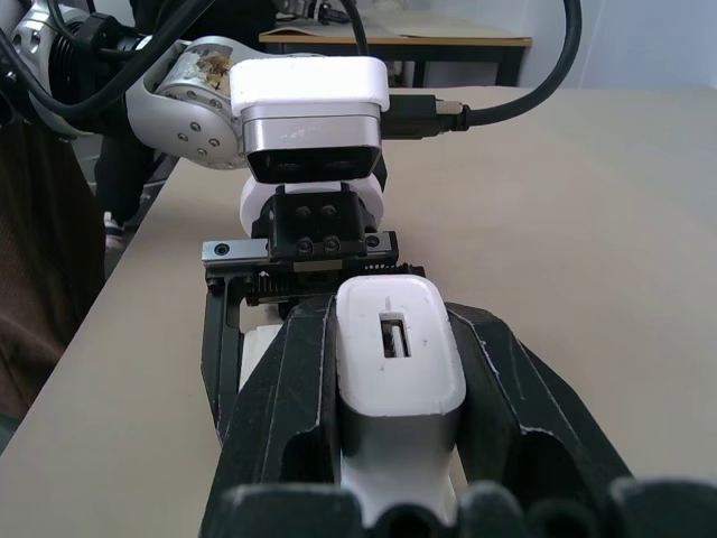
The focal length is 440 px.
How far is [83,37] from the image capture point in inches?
8.32

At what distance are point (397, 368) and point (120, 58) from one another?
0.729ft

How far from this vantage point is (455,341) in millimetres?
83

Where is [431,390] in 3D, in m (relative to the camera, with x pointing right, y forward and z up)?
(0.013, 0.073, -0.020)

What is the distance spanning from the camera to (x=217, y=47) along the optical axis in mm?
227

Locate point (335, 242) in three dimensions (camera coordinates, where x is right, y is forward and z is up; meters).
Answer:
(-0.006, 0.166, 0.009)

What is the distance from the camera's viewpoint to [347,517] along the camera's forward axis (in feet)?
0.149

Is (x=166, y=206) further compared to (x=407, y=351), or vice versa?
(x=166, y=206)

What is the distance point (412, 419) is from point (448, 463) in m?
0.016

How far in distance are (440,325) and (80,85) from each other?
0.233m

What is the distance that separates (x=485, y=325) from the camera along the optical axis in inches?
3.02

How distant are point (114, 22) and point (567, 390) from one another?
0.262m

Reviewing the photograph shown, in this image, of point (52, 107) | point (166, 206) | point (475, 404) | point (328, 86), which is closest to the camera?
point (475, 404)

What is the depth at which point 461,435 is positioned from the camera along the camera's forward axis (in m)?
0.076

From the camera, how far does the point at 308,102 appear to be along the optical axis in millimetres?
130

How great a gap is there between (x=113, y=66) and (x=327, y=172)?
0.146 metres

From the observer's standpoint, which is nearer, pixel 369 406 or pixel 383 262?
pixel 369 406

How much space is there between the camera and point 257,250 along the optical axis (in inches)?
6.84

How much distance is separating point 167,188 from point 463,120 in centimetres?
33.0

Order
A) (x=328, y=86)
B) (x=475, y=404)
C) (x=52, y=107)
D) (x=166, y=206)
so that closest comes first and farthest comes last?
1. (x=475, y=404)
2. (x=328, y=86)
3. (x=52, y=107)
4. (x=166, y=206)

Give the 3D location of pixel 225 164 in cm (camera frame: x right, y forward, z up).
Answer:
(-6.7, 23.5, 5.5)

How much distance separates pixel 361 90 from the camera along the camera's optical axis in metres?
0.132

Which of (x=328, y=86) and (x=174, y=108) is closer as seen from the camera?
(x=328, y=86)
